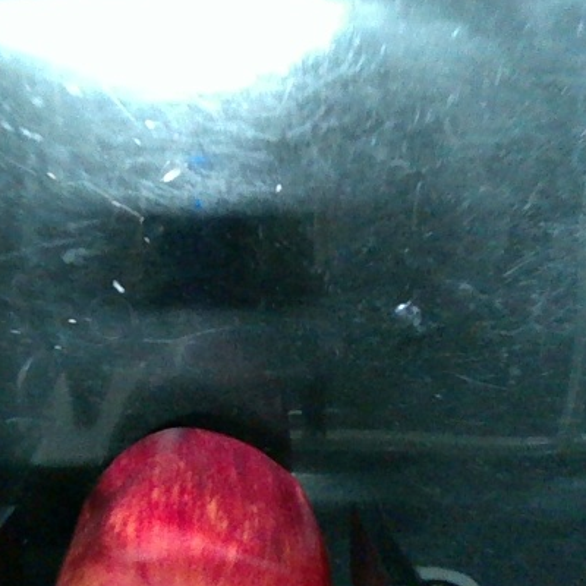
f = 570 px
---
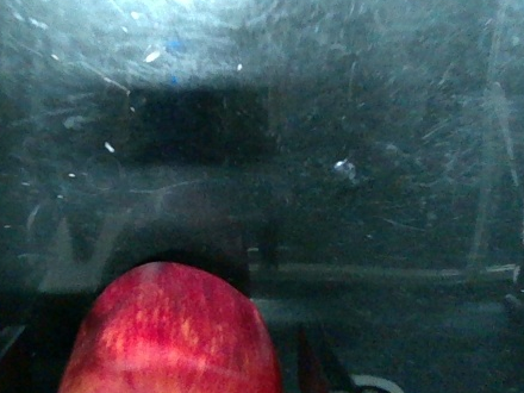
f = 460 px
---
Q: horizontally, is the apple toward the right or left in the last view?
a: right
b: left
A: b
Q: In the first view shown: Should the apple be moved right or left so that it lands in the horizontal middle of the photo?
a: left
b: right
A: b
